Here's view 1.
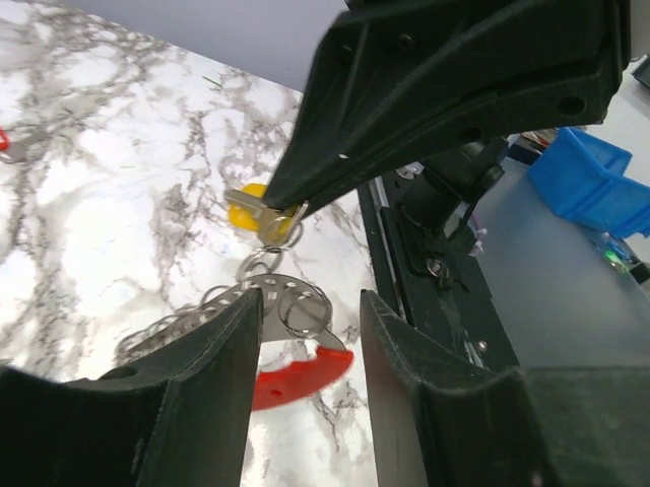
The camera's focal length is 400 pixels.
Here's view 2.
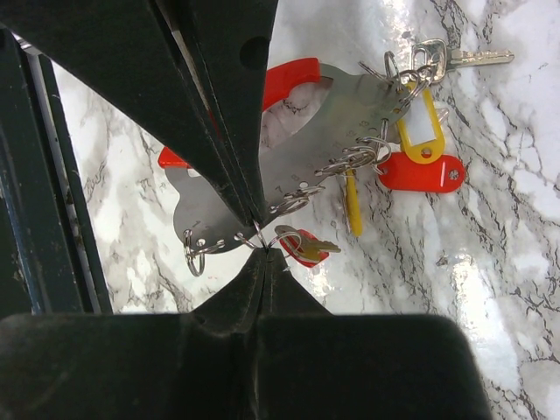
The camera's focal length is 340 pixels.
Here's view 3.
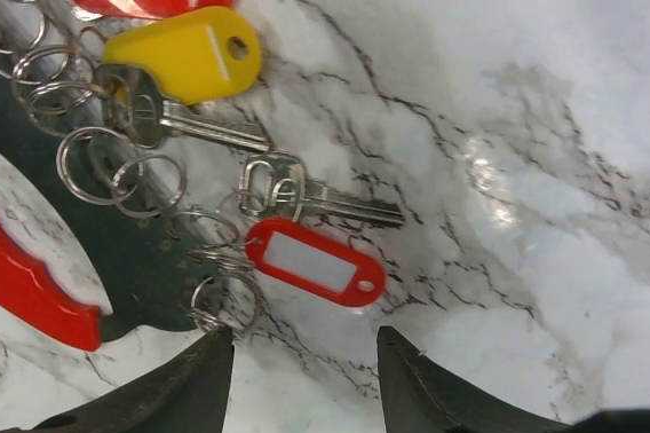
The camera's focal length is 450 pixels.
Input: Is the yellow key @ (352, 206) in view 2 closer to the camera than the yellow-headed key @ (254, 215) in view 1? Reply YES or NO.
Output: NO
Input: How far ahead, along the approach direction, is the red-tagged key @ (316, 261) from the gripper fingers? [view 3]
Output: 2.2 centimetres
